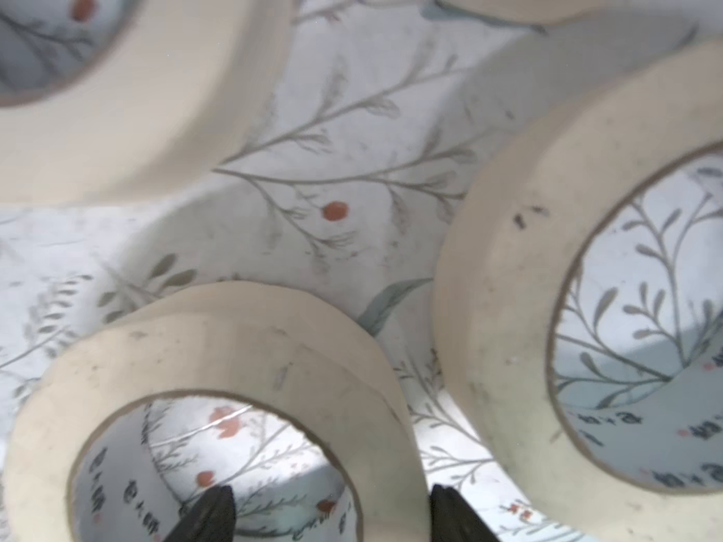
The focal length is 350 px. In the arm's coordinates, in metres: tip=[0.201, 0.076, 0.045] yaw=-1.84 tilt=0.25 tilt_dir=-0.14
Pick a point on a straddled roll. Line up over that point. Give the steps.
Straddled roll: at (228, 346)
Going straight down, the gripper lands at: (339, 429)
Gap right in the picture ≈ -0.026 m
Gap up in the picture ≈ 0.044 m
Picture right, in the arm's axes = (cos(yaw), sin(yaw)) = (cos(-1.84), sin(-1.84)) = (-0.266, -0.964)
Picture up, in the arm's axes = (-sin(yaw), cos(yaw)) = (0.964, -0.266)
Move = gap right · picture right + gap up · picture up = -0.026 · (-0.266, -0.964) + 0.044 · (0.964, -0.266) = (0.049, 0.013) m
Goal = tip + move = (0.201, 0.076) + (0.049, 0.013) = (0.250, 0.089) m
Distance to move = √(0.049² + 0.013²) = 0.051 m
Lined up before the move (within 0.02 m)? 0.051 ≥ 0.02, so no
